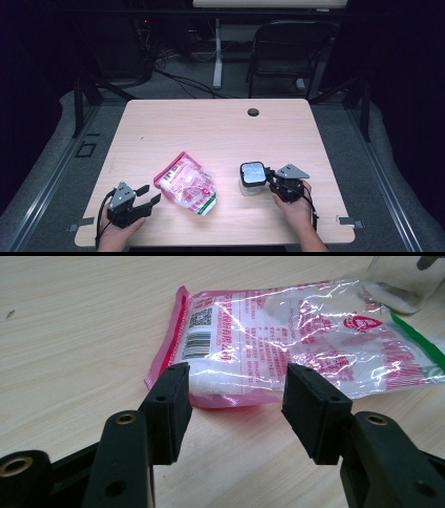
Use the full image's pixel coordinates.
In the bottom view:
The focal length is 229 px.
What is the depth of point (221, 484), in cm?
14.5
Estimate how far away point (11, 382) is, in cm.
18.9
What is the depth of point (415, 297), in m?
0.263
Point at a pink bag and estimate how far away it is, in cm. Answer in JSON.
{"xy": [273, 344], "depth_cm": 18.6}
